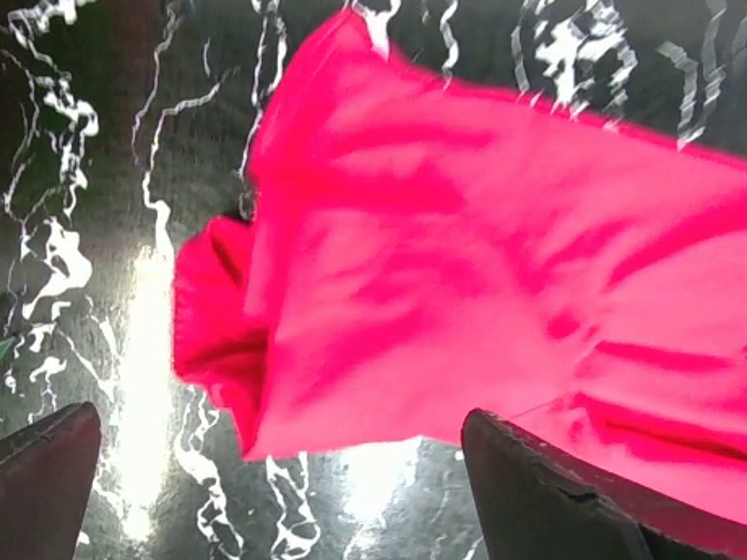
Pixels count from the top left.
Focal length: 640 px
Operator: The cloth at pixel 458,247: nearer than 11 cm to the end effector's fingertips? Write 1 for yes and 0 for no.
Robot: 0
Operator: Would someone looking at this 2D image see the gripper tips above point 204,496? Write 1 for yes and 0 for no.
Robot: 1
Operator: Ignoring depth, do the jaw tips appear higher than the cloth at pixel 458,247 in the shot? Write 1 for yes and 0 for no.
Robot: 0
